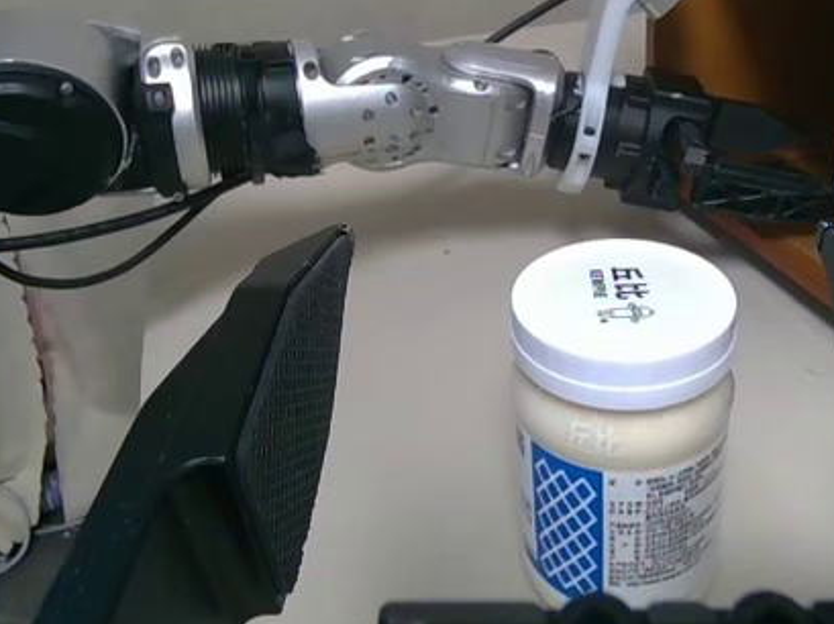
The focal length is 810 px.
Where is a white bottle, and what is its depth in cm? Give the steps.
Pixel: (624, 323)
Edge pixels: (518, 424), (726, 424)
Size in pixels = 726 − 518 = 208 px
True size ≈ 5.1 cm
Distance from the camera = focal length × true size / size in pixels = 810 × 5.1 / 208 = 19.9 cm
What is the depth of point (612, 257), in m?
0.22
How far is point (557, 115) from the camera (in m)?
0.35
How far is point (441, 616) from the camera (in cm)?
6.1
